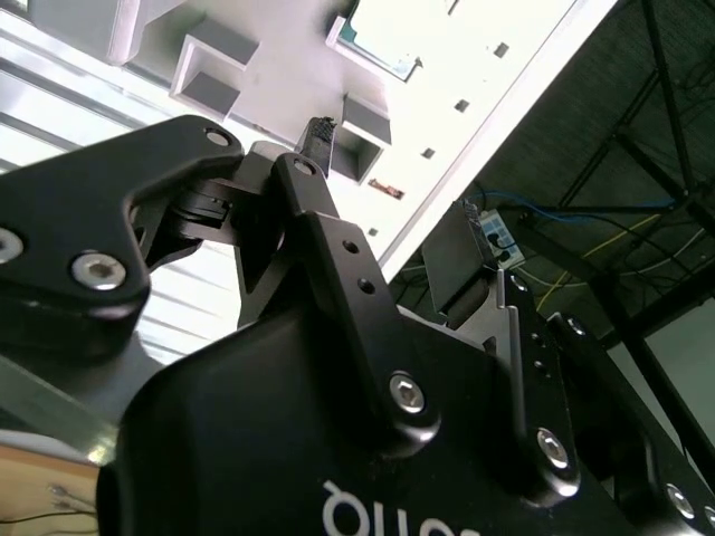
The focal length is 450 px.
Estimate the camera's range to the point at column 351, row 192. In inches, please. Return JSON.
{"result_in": 13.4}
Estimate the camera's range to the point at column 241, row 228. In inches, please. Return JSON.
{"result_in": 4.3}
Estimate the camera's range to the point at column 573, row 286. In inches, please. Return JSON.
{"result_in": 57.8}
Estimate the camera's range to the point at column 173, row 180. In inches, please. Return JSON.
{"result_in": 3.5}
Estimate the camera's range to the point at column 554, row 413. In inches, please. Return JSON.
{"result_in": 3.3}
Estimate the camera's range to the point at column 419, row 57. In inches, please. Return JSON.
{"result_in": 10.4}
